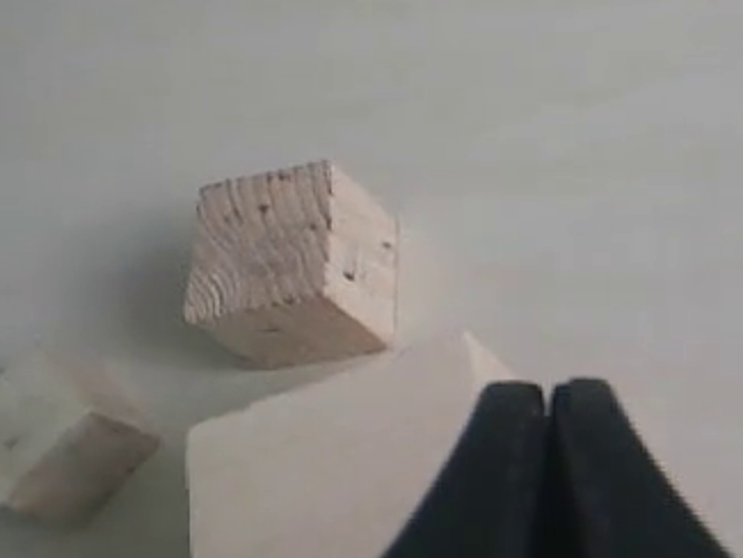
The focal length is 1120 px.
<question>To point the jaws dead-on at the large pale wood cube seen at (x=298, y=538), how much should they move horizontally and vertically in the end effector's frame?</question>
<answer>Left 5.7 cm / down 11.0 cm.</answer>
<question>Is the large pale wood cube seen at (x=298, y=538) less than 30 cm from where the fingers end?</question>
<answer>Yes.</answer>
